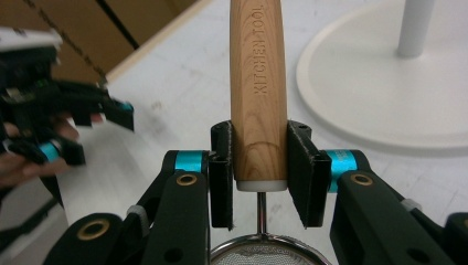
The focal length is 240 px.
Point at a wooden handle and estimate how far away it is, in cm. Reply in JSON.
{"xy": [258, 119], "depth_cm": 8.3}
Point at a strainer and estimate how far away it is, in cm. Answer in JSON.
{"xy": [261, 248], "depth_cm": 8.9}
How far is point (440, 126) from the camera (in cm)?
16.7
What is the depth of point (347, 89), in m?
0.218
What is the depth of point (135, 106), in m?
0.373
